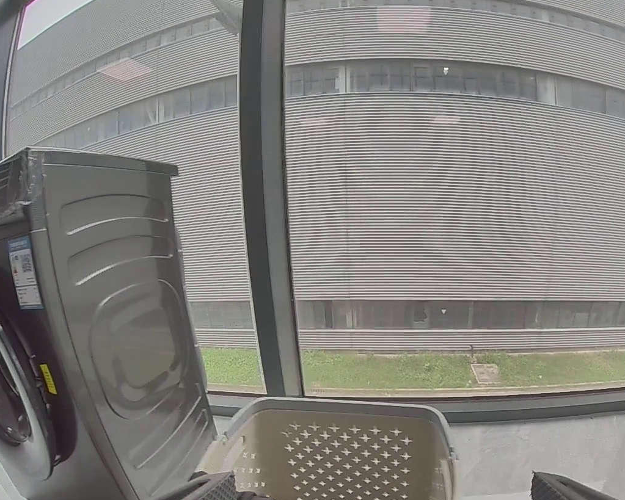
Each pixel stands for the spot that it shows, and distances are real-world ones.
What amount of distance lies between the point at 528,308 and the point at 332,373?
0.71m

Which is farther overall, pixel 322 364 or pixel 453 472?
pixel 322 364

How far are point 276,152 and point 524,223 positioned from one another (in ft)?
2.53

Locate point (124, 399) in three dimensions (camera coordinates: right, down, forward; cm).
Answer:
(-37.4, 26.6, 53.5)

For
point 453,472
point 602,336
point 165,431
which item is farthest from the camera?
point 602,336

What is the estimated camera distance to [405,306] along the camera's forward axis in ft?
3.15

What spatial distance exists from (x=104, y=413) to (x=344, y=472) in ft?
1.57

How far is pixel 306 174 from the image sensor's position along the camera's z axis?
98.1 cm

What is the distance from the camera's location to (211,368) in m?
1.14

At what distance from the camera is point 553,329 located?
855 millimetres

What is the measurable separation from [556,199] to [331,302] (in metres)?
0.79

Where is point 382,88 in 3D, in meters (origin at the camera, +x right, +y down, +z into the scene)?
(0.186, -0.481, 0.893)

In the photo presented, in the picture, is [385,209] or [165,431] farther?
[385,209]

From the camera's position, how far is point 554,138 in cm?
79.5

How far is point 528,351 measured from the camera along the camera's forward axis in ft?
2.89

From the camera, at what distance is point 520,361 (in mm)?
890

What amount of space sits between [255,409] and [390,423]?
0.26 metres

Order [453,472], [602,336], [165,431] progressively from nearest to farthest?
1. [453,472]
2. [165,431]
3. [602,336]

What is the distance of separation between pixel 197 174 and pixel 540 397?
1420 millimetres

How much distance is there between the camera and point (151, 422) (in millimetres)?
589

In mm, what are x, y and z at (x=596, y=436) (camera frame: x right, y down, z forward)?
(912, 576, 648)

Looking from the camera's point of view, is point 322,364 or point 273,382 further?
point 322,364

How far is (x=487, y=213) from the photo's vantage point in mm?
871
